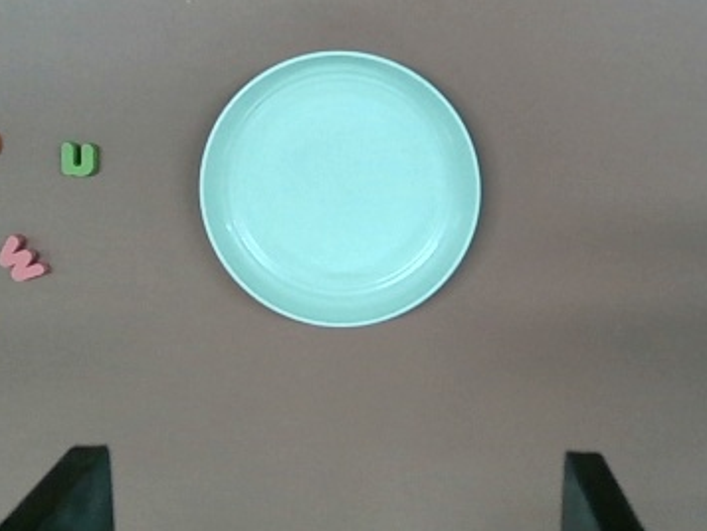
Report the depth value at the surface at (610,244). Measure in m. I'd estimate 0.568m.
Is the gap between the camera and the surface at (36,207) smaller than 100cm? Yes
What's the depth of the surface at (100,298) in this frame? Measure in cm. It's about 60.0cm away.
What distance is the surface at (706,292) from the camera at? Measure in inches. 22.6in, roughly.
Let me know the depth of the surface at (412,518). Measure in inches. Depth: 25.1in.
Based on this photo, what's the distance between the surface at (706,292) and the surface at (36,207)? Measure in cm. The distance is about 50.9cm.
